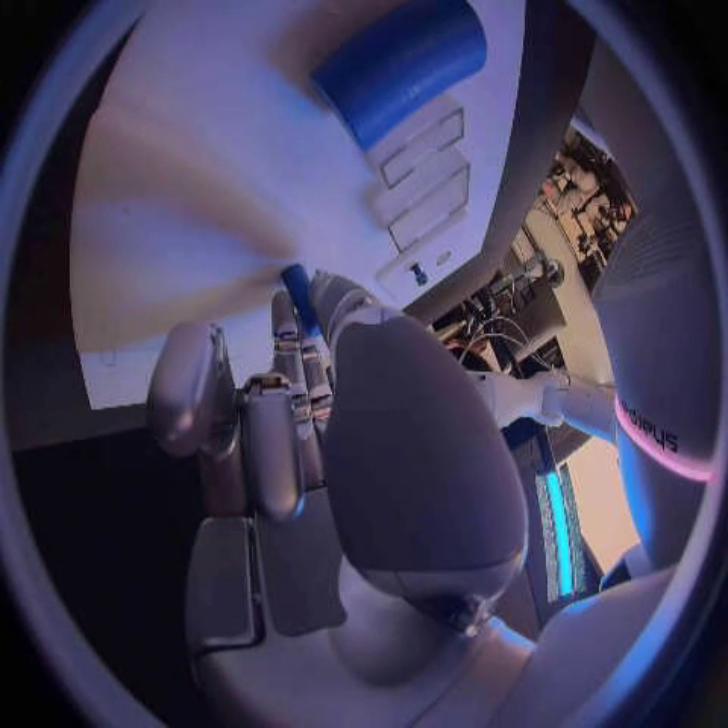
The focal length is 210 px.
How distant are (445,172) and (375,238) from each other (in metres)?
0.071

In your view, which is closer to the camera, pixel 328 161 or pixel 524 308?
pixel 328 161

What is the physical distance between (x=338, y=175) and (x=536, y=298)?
5.657ft

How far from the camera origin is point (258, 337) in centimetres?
18.6

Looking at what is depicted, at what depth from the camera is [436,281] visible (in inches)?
12.37

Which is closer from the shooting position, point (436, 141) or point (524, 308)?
point (436, 141)

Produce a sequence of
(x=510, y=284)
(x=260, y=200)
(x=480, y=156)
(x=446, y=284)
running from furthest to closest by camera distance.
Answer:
(x=510, y=284), (x=446, y=284), (x=480, y=156), (x=260, y=200)

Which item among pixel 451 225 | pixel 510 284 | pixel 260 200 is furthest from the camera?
pixel 510 284

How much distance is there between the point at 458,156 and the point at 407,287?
17.5 centimetres

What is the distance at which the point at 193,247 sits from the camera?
80 millimetres

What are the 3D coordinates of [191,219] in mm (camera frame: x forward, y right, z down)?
(68, -79, -55)

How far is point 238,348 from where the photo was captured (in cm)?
18.2

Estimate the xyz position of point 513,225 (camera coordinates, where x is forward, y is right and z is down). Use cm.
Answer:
(26.8, 27.3, -19.6)

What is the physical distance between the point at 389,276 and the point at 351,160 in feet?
0.422

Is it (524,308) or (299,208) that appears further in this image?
(524,308)

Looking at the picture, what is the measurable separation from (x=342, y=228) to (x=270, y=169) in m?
0.064

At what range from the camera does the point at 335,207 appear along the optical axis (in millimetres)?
112

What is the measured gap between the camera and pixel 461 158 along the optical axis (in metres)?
0.095

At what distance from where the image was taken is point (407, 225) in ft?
0.429

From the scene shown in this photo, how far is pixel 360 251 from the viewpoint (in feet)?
0.532

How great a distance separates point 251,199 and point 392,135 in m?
0.080

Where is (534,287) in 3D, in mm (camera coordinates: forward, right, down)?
(1153, 1314, -457)

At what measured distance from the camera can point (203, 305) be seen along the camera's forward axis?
114mm
